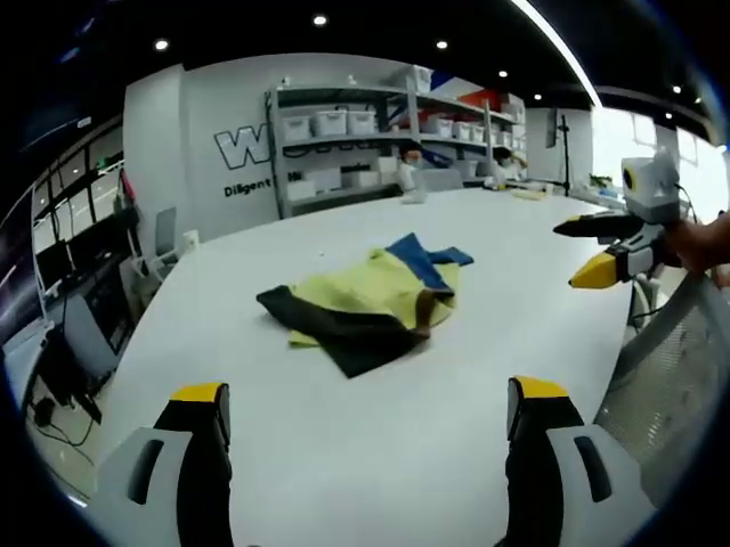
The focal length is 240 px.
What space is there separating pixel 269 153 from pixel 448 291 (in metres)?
2.648

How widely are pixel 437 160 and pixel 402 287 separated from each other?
352.3cm

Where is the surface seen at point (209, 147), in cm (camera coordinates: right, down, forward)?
(-169.7, -132.5, 189.4)

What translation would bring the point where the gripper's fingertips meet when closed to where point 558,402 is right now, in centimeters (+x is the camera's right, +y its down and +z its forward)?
(7.6, 0.0, -6.2)

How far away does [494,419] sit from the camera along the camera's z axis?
6.59 inches

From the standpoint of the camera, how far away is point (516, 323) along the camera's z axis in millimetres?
279

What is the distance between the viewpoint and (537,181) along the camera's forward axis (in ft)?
4.654

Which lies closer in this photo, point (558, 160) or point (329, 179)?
point (329, 179)

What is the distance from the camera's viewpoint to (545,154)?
3.542 meters

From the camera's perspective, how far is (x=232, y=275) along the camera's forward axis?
0.524 metres

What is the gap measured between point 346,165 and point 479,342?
9.462 ft

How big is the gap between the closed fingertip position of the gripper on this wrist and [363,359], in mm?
144

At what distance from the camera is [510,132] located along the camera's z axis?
356.5 cm

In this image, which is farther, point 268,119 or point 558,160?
point 558,160

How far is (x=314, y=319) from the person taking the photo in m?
0.312

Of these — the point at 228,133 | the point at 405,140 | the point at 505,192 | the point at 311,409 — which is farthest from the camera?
the point at 405,140

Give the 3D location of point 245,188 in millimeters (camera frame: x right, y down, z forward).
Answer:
(-1344, -912, 2272)

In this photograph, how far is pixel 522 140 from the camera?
3533 millimetres

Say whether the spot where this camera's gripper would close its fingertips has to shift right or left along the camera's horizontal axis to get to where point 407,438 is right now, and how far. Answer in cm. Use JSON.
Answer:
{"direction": "right", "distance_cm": 3.5}

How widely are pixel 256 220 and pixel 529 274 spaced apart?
8.664 feet

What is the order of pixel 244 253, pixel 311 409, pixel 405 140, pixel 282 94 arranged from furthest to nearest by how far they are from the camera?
pixel 405 140, pixel 282 94, pixel 244 253, pixel 311 409

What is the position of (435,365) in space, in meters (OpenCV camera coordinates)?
(0.071, 0.101, 0.243)

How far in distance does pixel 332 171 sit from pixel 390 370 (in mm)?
2469

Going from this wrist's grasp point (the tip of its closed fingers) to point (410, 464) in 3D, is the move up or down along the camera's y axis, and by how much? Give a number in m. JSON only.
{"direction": "down", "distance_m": 0.102}

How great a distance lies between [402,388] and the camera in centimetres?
22.1

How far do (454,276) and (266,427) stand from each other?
0.372 metres

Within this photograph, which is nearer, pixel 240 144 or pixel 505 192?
pixel 505 192
